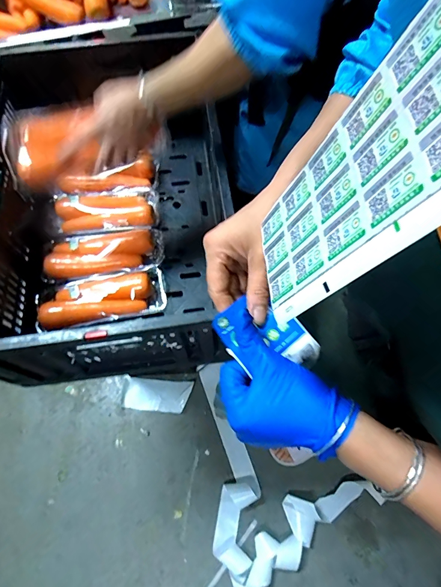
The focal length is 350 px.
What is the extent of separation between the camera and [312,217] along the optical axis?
179 millimetres

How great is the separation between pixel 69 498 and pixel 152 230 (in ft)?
2.921

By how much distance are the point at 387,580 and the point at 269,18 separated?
52.35 inches

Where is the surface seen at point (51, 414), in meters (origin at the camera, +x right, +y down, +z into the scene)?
(-0.575, 0.411, 1.199)

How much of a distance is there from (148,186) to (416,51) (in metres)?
0.705

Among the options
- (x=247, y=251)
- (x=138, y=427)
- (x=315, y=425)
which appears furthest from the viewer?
(x=138, y=427)

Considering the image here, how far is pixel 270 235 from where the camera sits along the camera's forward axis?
219 mm

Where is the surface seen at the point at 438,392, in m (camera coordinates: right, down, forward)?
(0.128, 0.058, 0.207)

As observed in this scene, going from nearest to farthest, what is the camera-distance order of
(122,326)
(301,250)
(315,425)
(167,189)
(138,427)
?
(301,250) < (315,425) < (122,326) < (167,189) < (138,427)

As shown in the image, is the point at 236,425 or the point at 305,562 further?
the point at 305,562

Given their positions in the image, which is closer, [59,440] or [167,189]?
[167,189]

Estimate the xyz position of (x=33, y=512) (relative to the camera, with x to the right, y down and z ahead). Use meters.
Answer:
(-0.560, 0.658, 1.059)

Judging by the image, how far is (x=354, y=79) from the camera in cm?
31.9

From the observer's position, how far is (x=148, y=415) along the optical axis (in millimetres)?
1177

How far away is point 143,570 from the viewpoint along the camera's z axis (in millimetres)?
1007

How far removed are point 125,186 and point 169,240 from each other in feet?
0.516

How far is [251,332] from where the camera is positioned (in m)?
0.276

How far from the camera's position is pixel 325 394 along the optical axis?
25.4 cm

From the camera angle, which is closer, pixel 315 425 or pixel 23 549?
pixel 315 425

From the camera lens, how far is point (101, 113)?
19.72 inches

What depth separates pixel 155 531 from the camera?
1045mm

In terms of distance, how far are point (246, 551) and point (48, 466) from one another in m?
0.661

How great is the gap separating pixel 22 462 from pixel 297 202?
1304 millimetres
